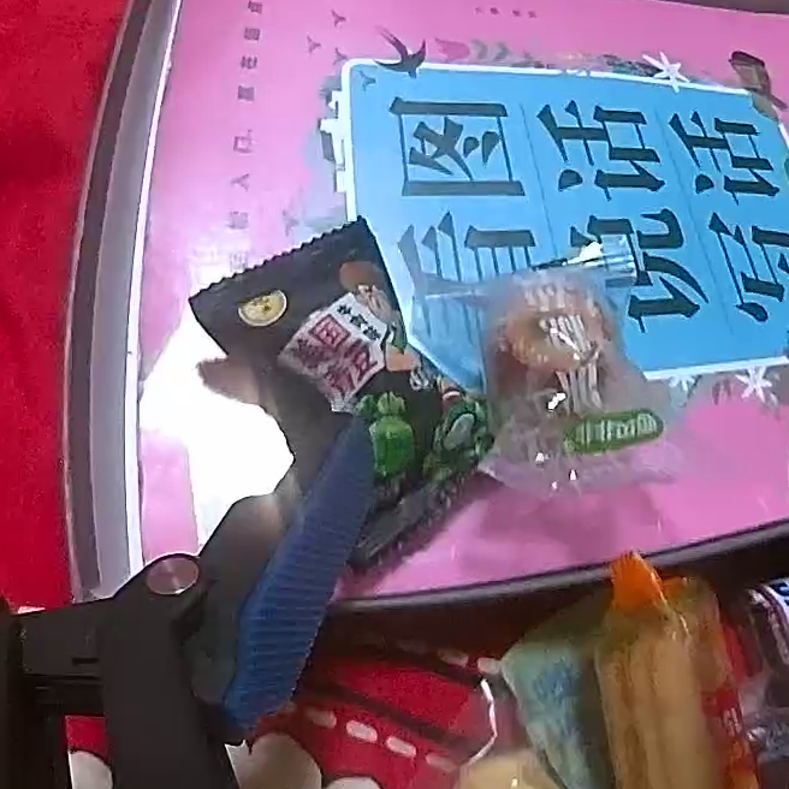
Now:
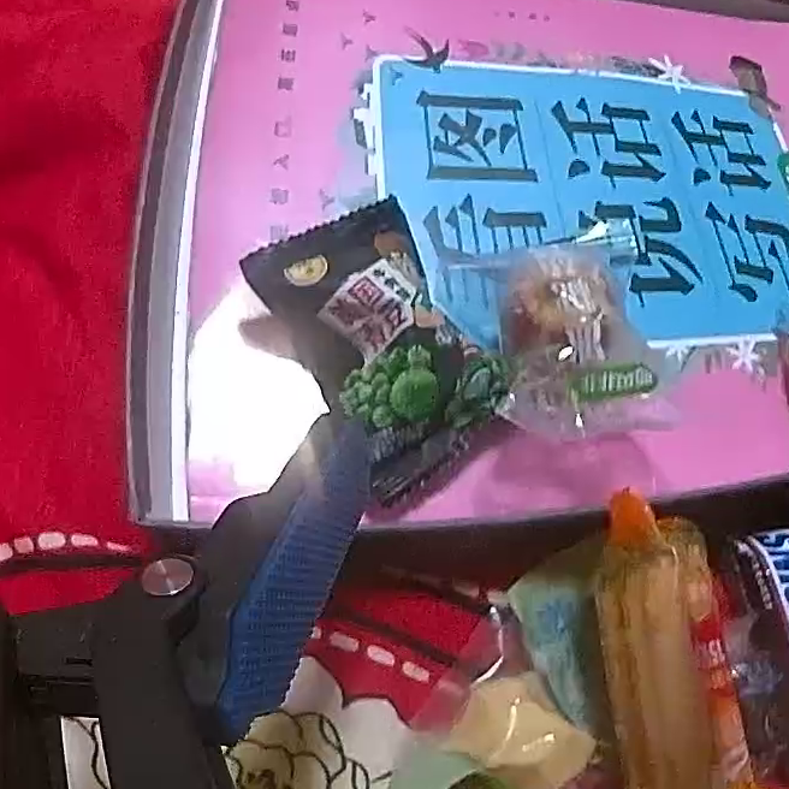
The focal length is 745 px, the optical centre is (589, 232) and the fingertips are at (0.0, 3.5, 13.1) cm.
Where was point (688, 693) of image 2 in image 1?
[702, 771]
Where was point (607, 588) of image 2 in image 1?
[609, 660]
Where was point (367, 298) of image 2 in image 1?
[331, 340]
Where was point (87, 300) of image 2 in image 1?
[29, 342]
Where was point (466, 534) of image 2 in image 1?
[450, 603]
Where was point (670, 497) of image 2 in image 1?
[678, 553]
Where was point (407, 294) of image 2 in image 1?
[376, 333]
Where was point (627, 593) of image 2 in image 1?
[632, 665]
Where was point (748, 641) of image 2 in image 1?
[765, 701]
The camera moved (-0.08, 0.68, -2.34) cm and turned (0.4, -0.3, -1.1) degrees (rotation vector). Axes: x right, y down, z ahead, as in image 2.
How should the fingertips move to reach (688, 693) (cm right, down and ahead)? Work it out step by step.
In image 1: (702, 771)
Lens distortion: too large to triangulate
Depth by eye: about 13.7 cm
Right of the camera: about 2.1 cm
Down from the camera: about 9.9 cm
Offset = (right, down, depth) - fingertips = (2.1, 9.9, 13.7) - (0.0, 3.5, 13.1) = (2.1, 6.4, 0.6) cm
Between the fingers? no
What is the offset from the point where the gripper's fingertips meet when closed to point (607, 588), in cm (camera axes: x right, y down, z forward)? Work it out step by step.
In image 1: (609, 660)
Lens distortion: too large to triangulate
Depth by eye: about 15.3 cm
Right of the camera: about 0.4 cm
Down from the camera: about 8.0 cm
Offset = (right, down, depth) - fingertips = (0.4, 8.0, 15.3) - (0.0, 3.5, 13.1) = (0.4, 4.5, 2.2) cm
Between the fingers? no
